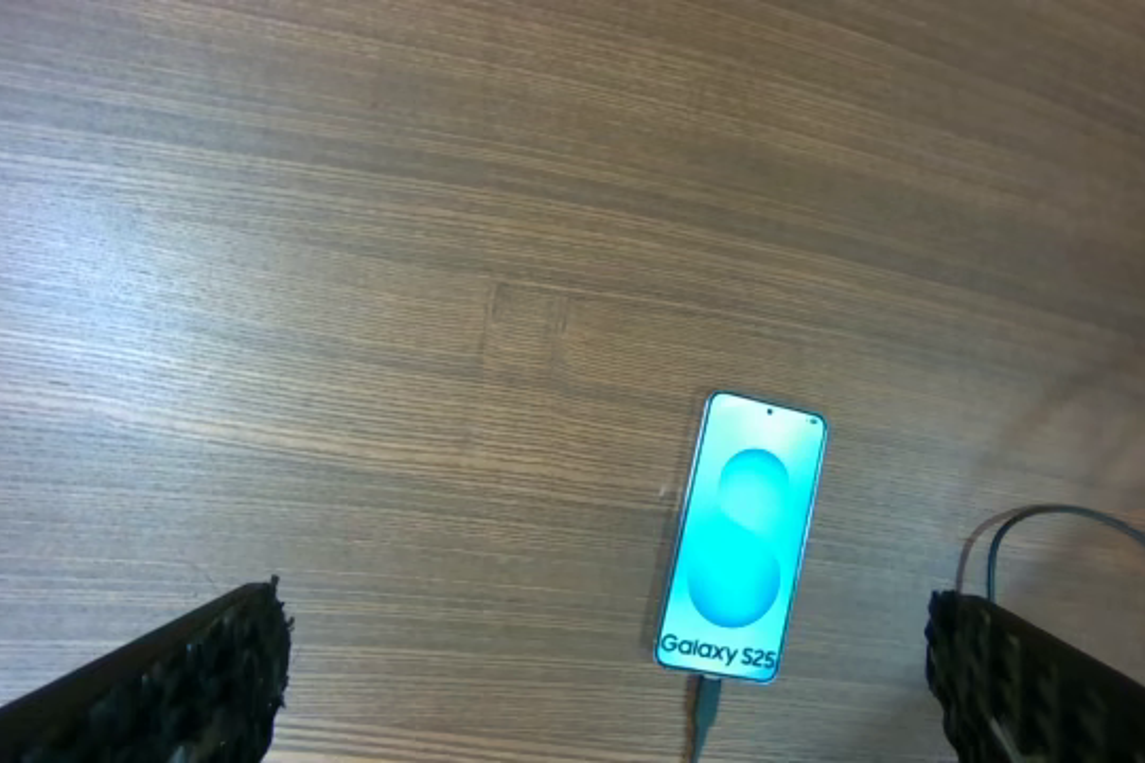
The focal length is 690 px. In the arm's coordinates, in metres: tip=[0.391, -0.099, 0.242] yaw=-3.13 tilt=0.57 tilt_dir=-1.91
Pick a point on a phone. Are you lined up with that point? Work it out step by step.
Phone: at (762, 437)
Spot straight below the gripper: (506, 487)
Gap right in the image ~ 0.134 m
Gap up in the image ~ 0.026 m
Image right, in the arm's axes = (cos(yaw), sin(yaw)) = (cos(-3.13), sin(-3.13)) = (-1.000, -0.012)
Image up, in the arm's axes = (-sin(yaw), cos(yaw)) = (0.012, -1.000)
Move = gap right * image right + gap up * image up = 0.134 * (-1.000, -0.012) + 0.026 * (0.012, -1.000) = (-0.134, -0.028) m
Goal = tip + move = (0.391, -0.099) + (-0.134, -0.028) = (0.257, -0.127) m
Length of the move = sqrt((-0.134)**2 + (-0.028)**2) = 0.137 m
Lined up (within 0.02 m)? 0.137 >= 0.02, so no
